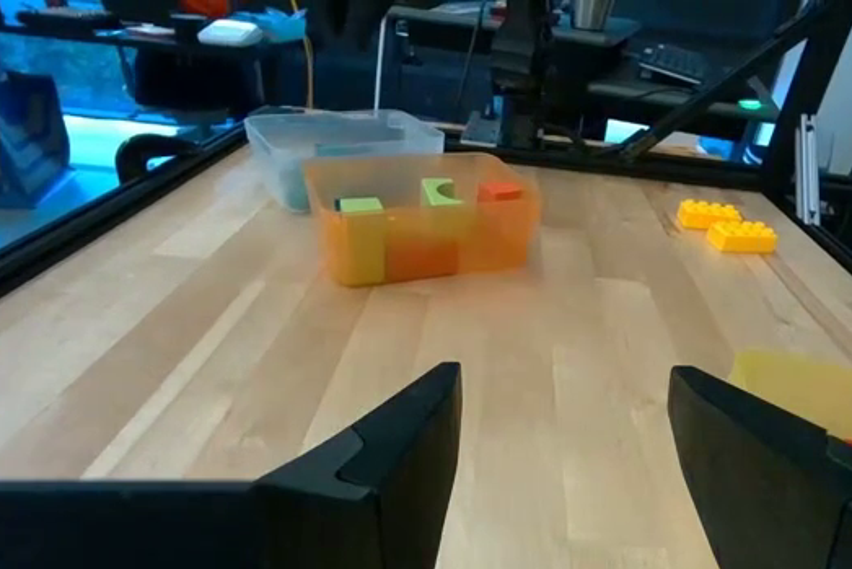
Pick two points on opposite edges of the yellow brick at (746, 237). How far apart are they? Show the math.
Actual span: about 7.0 cm
Edge pixels: (707, 237), (776, 237)
Span in pixels = 776 - 707 = 69 px
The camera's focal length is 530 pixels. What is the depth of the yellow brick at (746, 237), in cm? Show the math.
Depth = focal length * actual span / span in pixels = 530 * 7.0 / 69 = 53.8 cm
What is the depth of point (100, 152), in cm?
297.3
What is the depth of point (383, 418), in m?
0.078
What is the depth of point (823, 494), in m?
0.061
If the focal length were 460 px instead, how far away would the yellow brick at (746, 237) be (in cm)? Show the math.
Depth = focal length * actual span / span in pixels = 460 * 7.0 / 69 = 46.7 cm
